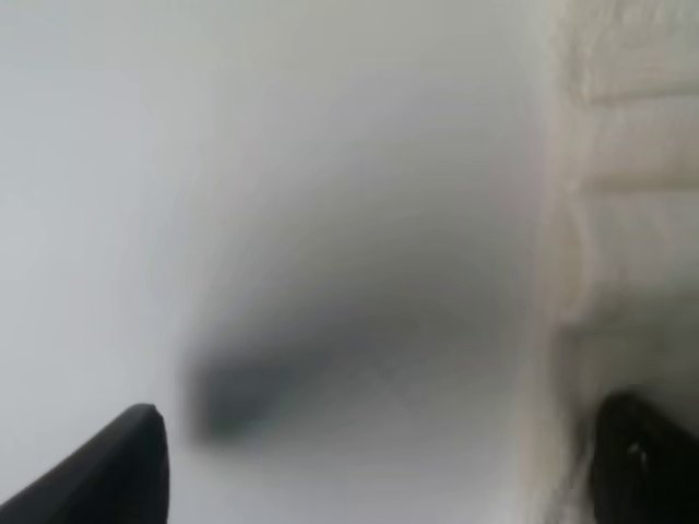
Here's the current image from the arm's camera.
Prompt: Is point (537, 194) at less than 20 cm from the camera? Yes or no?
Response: Yes.

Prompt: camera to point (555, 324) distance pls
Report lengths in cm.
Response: I'd say 11.9 cm.

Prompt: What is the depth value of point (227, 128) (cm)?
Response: About 11.6 cm from the camera.

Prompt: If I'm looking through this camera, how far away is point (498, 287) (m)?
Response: Around 0.120 m.

